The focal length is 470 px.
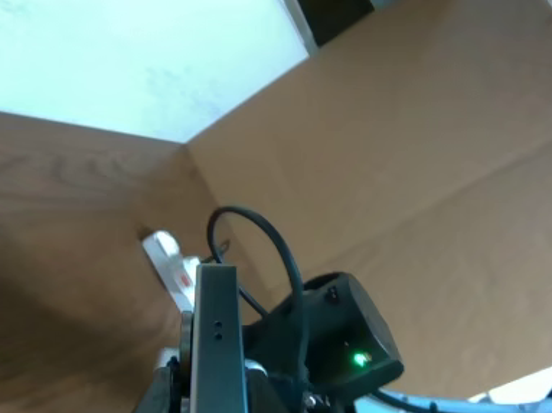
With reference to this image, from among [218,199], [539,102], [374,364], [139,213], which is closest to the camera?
[374,364]

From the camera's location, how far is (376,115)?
1.044 m

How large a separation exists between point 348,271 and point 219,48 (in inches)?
22.05

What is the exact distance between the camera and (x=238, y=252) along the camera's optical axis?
3.502ft

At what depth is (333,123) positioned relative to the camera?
41.93 inches

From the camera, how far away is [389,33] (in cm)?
102.9

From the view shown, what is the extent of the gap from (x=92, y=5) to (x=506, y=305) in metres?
0.933

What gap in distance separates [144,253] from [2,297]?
29.2 centimetres

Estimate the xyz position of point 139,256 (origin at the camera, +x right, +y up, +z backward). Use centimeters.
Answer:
(-20.4, -7.5, -67.8)

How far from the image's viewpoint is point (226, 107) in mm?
1082

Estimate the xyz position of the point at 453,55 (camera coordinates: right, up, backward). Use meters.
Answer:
(0.356, 0.306, -1.006)

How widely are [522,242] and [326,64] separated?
21.60 inches

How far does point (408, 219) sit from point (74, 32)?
30.17 inches

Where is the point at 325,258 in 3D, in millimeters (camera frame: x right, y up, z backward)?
(108, -119, -1079)

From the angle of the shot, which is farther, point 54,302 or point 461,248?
point 461,248

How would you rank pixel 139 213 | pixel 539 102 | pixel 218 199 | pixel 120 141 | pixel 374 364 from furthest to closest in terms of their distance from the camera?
pixel 218 199
pixel 539 102
pixel 120 141
pixel 139 213
pixel 374 364

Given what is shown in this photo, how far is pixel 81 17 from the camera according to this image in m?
0.496

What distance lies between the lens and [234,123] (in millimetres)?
1115

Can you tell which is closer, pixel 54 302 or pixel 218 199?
pixel 54 302

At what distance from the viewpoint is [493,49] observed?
0.991m

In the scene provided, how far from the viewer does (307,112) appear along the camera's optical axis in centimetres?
107.5

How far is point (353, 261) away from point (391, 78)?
40.0cm

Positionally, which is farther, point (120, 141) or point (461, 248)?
point (461, 248)
